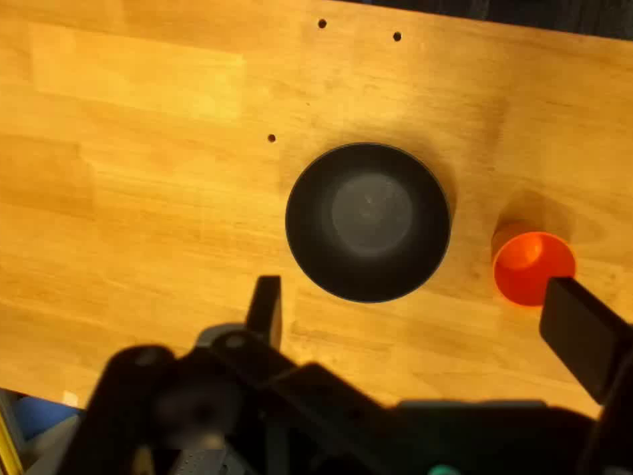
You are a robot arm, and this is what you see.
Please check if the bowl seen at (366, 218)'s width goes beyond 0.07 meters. yes
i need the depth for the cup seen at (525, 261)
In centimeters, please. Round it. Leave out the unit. 55
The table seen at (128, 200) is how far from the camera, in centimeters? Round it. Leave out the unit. 63
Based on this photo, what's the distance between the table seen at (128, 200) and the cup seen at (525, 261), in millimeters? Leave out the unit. 490
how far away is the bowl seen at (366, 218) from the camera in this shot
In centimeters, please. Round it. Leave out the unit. 57
